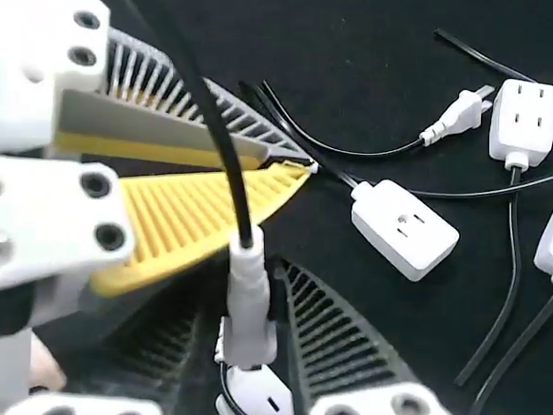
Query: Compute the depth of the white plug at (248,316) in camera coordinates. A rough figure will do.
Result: Roughly 11cm from the viewpoint.
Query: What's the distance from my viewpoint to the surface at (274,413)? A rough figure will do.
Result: Depth: 19cm.
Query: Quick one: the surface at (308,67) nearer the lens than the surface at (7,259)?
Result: no
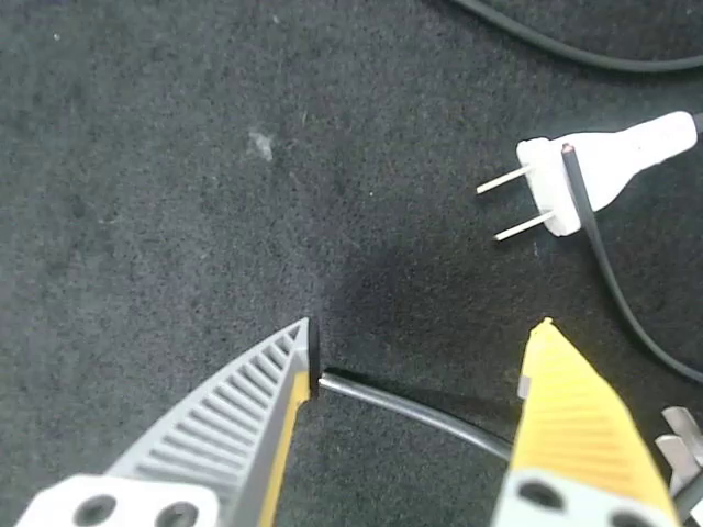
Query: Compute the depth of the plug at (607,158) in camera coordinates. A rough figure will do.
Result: Roughly 12cm from the viewpoint.
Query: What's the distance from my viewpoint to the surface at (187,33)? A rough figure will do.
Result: Depth: 12cm.
